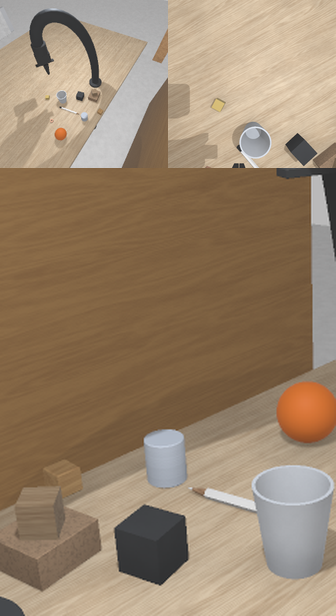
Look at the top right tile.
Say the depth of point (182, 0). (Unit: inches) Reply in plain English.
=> The distance between the lens and point (182, 0) is 14.1 in.
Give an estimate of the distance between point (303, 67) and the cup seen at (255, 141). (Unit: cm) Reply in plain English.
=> Measured in 3D, the distance from point (303, 67) to the cup seen at (255, 141) is 22.3 cm.
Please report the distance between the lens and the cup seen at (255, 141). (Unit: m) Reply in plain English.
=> Seen from the camera, the cup seen at (255, 141) lies at a depth of 0.352 m.
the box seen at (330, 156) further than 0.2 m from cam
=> Yes.
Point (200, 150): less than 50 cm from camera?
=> Yes.
